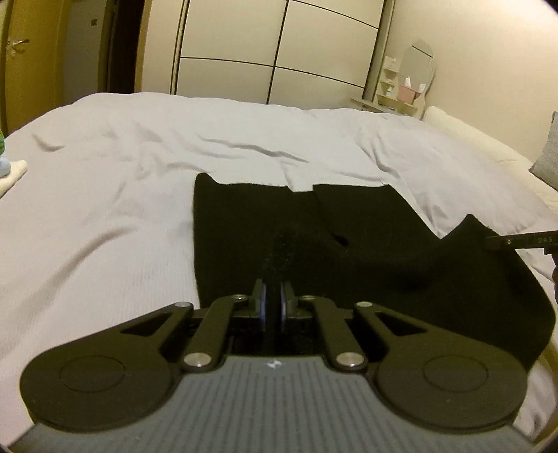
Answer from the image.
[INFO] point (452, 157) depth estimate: 26.2 inches
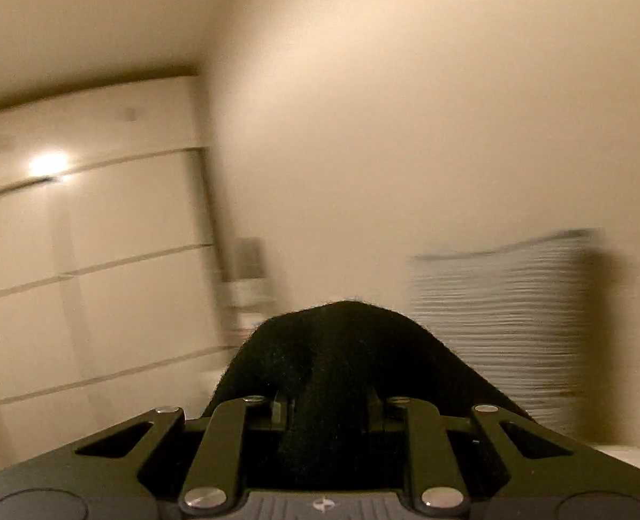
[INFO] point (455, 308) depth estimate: 24.6 inches
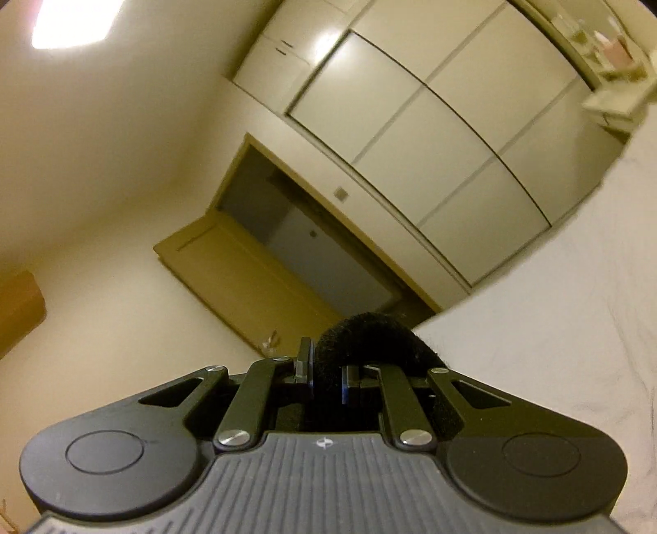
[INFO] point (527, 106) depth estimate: 49.7 inches
